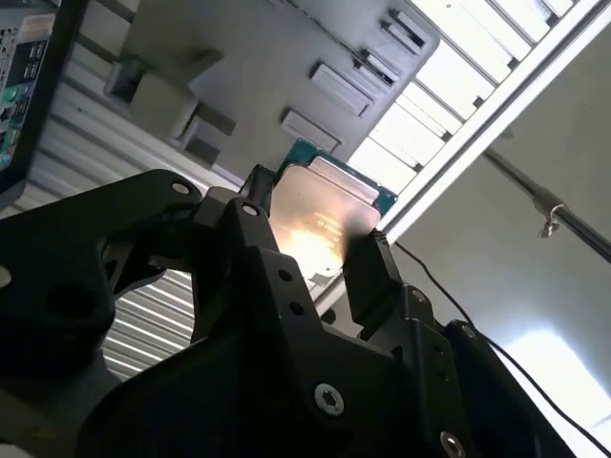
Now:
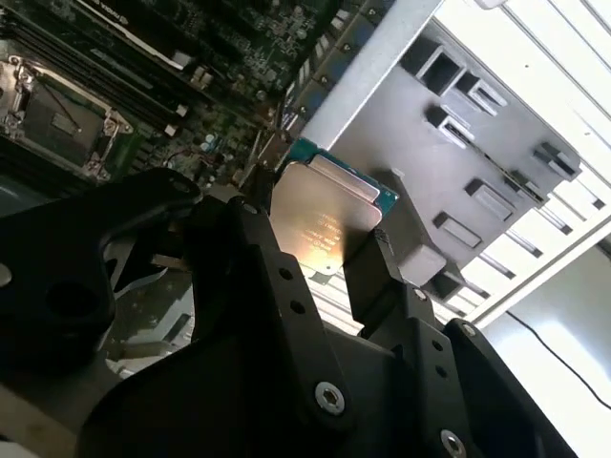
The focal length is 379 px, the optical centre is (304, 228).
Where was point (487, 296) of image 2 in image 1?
hidden
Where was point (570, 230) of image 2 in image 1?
[450, 136]
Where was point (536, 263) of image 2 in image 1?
[417, 180]
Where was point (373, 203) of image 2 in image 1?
moved
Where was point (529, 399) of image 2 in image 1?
on the gripper
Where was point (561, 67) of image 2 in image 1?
out of view
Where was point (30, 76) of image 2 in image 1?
out of view
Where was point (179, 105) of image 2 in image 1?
out of view
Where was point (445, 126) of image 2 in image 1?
out of view
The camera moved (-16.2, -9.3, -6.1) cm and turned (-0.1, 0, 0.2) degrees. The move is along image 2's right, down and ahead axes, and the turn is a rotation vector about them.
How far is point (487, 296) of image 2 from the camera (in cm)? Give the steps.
Match in image 1: hidden, so can't triangulate
Depth ≈ 47.7 cm
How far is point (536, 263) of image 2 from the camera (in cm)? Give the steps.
Match in image 1: (417, 180)
Lens distortion: small
Corrected for the turn = (417, 180) rotated by (0.1, 0, -0.2) degrees = (417, 179)
Parallax in x = 417 - 536 = -119 px
Pixels from centre = 417 - 304 = 113 px
Depth = (focal length * move right - pixels from centre * move ahead) / parallax = (379 * (-16.2) - 113 * (-6.1)) / (-119) = (-6139.8 - (-689.3)) / (-119) = -5450.5 / (-119) = 45.8 cm
